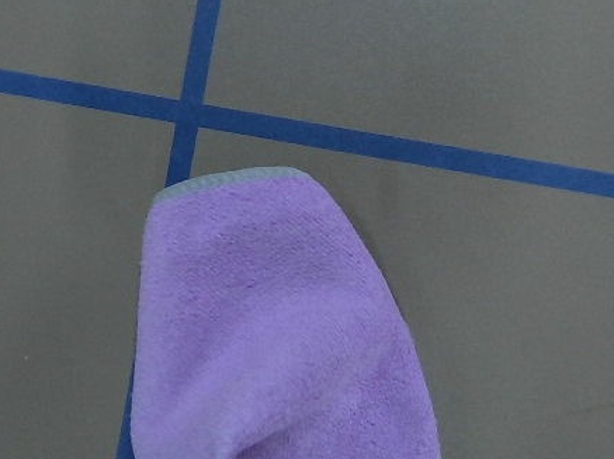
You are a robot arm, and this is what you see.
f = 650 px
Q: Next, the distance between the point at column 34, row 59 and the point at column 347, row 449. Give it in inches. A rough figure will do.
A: 8 in.
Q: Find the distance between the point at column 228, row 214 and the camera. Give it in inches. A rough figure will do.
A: 10 in.
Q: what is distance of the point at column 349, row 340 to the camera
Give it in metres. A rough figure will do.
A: 0.24 m.
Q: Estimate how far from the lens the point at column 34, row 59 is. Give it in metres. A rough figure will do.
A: 0.28 m.
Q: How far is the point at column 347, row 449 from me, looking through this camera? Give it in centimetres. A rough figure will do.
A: 27 cm.
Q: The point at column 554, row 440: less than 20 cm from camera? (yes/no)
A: No.
